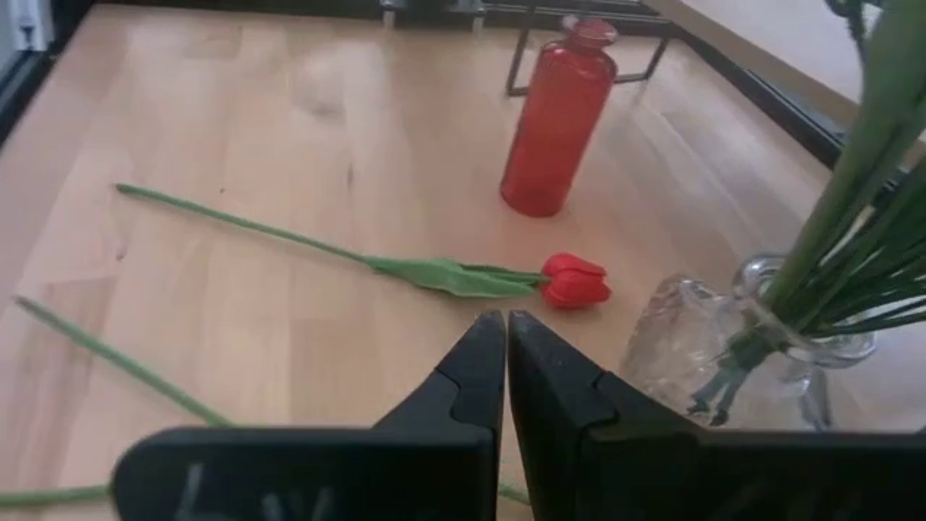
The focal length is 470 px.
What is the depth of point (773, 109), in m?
0.541
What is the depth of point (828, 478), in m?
0.035
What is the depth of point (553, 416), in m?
0.073
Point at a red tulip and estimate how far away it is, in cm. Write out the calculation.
Pixel: (576, 282)
Edge pixels: (549, 281), (604, 281)
Span in the image = 604 − 549 = 55 px
Actual span ≈ 3.6 cm
Distance from the camera = focal length × actual span / span in the image = 470 × 3.6 / 55 = 30.8 cm
